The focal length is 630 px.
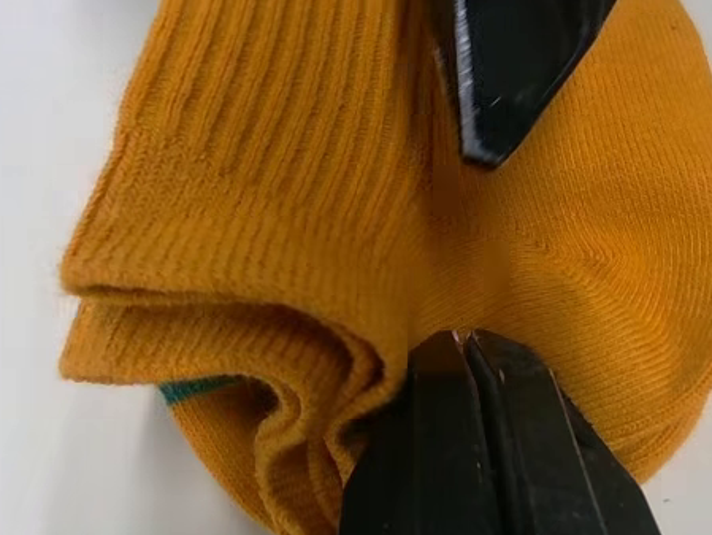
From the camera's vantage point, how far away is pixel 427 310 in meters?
0.100

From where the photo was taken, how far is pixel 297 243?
0.237 ft

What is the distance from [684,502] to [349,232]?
0.221 ft

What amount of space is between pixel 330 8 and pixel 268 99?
17 millimetres

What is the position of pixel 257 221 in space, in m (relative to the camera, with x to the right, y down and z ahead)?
(-0.011, -0.005, 0.072)

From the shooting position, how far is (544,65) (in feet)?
0.264

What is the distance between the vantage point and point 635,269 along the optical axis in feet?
0.320

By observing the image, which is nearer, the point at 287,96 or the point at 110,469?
the point at 287,96

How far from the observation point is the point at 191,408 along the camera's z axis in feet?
0.300

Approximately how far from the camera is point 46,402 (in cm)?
12.5

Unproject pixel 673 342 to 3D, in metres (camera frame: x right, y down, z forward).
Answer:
(0.048, 0.011, 0.090)

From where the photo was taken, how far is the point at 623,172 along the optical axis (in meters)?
0.105

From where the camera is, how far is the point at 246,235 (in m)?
0.070

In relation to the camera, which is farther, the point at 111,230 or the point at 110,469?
the point at 110,469

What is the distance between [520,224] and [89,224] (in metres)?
0.067

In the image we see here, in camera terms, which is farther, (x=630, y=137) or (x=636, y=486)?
(x=630, y=137)

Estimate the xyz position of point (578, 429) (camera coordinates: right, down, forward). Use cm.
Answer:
(2.6, 1.9, 7.0)

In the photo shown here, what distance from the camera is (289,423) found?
7.5 cm

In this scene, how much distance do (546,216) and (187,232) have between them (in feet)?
0.205

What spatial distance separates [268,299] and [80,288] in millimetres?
19
